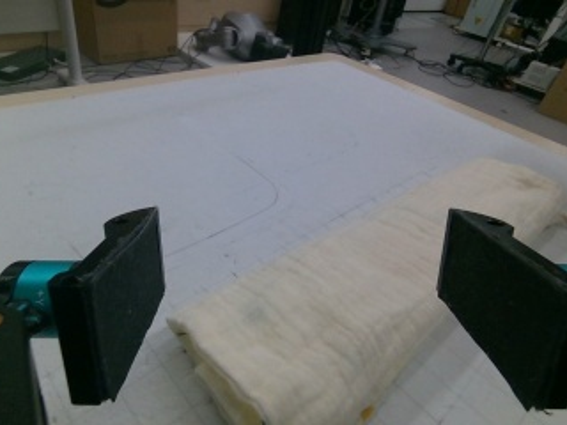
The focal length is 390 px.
**Find the depth of the spot at x=194, y=144. [centimeters]**
32

**The spot at x=385, y=50 is how far from the camera? [centimeters]**
345

**Identify the one closer to the camera: the spot at x=121, y=20 or the spot at x=355, y=213.**
spot at x=355, y=213

**Along the viewing direction, how far away is the spot at x=454, y=153? [centimeters]**
40

**Compute the norm of the vector from the spot at x=385, y=50 to the spot at x=126, y=75. [centimeters]**
235

**Under 400 centimetres from the camera, the spot at x=126, y=75? Reply YES or NO.**
YES

**600 centimetres: is the spot at x=424, y=59 farther than that from the camera? Reply YES or NO.**
NO

